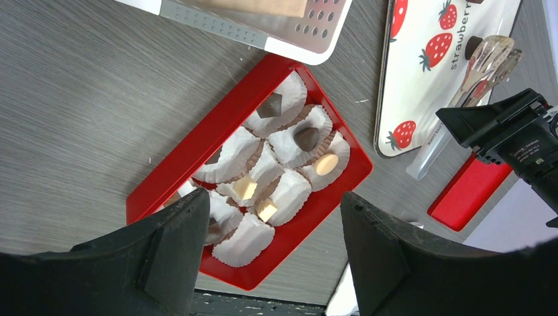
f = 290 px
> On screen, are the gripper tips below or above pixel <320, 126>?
Below
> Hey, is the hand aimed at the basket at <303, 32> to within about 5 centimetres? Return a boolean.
True
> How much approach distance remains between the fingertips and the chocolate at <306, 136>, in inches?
6.9
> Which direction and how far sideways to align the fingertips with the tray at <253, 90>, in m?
left: 0.023
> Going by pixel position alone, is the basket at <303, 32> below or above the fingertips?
Above
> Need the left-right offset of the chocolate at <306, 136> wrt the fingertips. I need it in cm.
right: 3.9
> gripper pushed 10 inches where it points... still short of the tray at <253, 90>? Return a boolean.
False
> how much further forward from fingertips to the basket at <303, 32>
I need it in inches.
7.6
